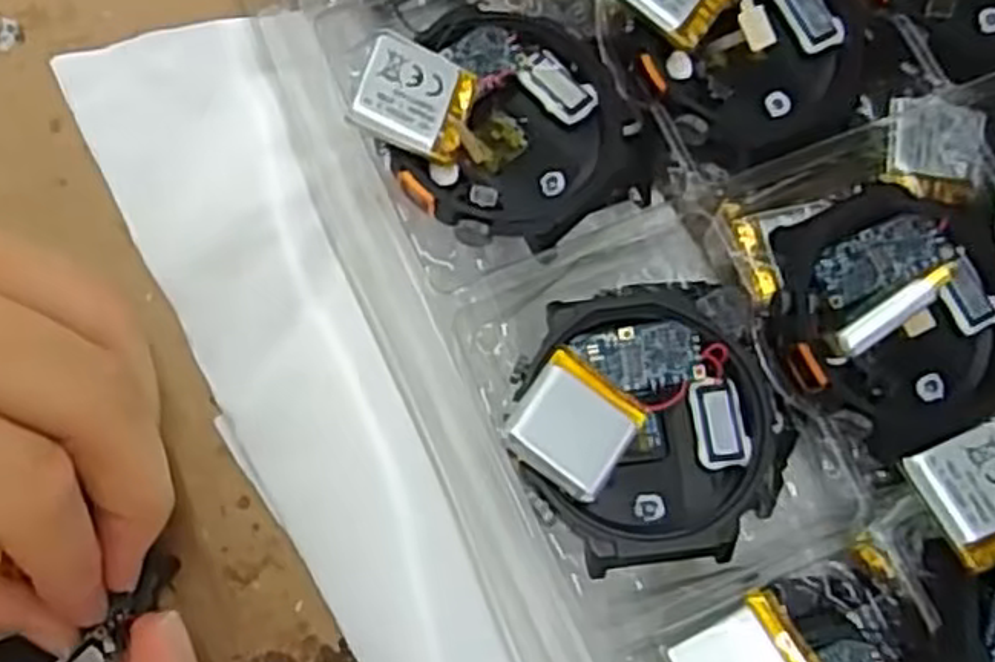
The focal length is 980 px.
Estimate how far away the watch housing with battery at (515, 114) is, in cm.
20.6
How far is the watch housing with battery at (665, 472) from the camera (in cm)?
19.0
